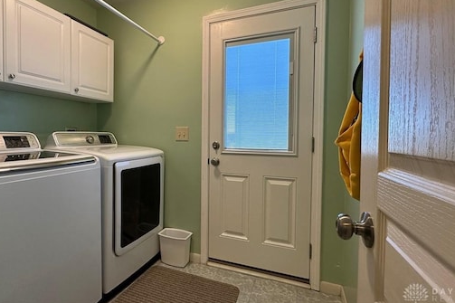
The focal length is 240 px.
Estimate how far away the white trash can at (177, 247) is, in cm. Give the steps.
Edge pixels: (175, 228), (175, 267)
True size ≈ 32.7 cm
Size in pixels = 267 - 228 = 39 px
Distance from the camera = focal length * true size / size in pixels = 240 * 32.7 / 39 = 201.2 cm
